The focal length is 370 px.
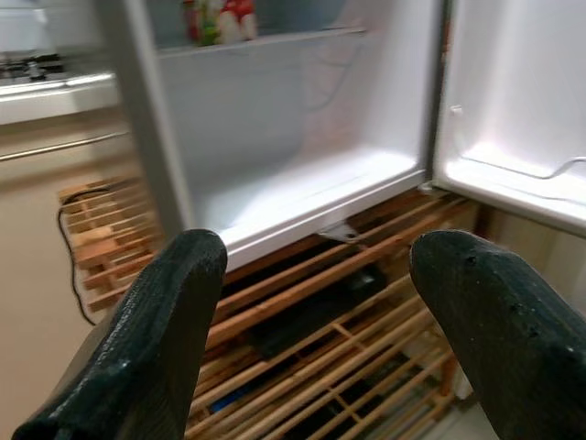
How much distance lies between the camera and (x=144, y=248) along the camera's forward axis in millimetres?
483

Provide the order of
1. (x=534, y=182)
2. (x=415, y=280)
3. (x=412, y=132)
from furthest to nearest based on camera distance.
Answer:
1. (x=412, y=132)
2. (x=534, y=182)
3. (x=415, y=280)

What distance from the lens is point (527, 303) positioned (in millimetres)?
64

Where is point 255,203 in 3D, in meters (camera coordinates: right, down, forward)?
(-0.051, -0.015, 0.482)

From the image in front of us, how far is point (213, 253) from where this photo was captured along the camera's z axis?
0.089 metres

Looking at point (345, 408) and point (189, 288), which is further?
point (345, 408)

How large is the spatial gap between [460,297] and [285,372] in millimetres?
473

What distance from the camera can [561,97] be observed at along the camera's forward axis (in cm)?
38.3

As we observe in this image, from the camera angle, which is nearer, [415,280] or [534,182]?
[415,280]

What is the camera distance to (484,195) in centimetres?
46.0

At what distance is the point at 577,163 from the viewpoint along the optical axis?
0.393 metres

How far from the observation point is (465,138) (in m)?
0.485

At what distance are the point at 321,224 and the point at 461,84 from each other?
0.241 m

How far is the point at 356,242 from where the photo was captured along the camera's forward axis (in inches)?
18.61

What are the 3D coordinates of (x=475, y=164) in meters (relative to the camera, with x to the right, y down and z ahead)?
(0.238, -0.067, 0.482)

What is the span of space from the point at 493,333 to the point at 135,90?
12.33 inches

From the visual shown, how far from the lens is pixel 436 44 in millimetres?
455

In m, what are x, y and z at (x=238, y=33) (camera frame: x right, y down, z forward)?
(-0.068, -0.224, 0.453)

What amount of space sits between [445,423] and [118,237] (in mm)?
855

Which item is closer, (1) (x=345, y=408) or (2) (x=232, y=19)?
(2) (x=232, y=19)

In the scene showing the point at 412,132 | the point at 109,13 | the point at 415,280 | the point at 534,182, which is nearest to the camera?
the point at 415,280

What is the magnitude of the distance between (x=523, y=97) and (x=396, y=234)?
0.217 metres

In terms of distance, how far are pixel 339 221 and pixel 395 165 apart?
0.142 metres
